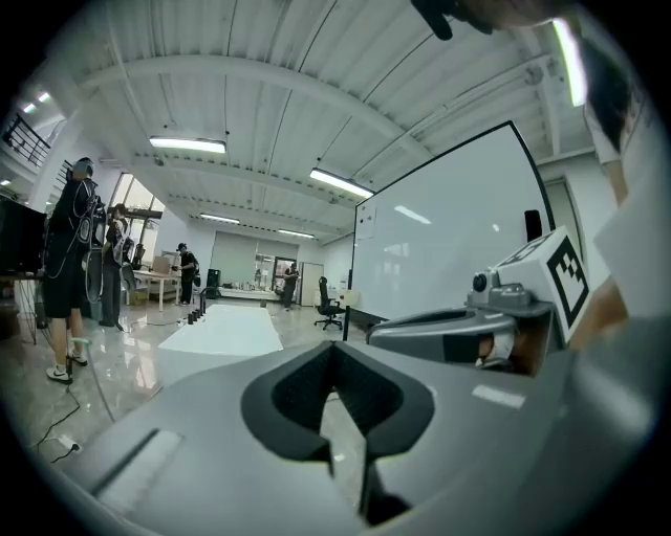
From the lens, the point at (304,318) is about 3.82m away.
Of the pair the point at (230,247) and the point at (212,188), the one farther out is the point at (230,247).
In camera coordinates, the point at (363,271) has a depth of 1.11m.
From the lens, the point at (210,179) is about 2.53m away.
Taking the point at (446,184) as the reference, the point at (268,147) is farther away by 1.25m.
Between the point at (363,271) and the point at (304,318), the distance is 3.13m.
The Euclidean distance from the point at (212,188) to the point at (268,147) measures 2.10m.
